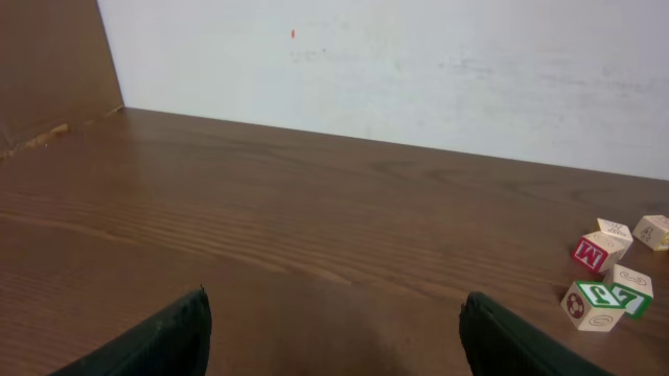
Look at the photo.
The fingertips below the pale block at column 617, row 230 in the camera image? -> Yes.
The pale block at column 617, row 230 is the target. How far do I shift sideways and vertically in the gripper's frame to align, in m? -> 0.309 meters to the right; 0.132 meters down.
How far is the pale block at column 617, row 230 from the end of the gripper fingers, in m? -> Approximately 0.415 meters.
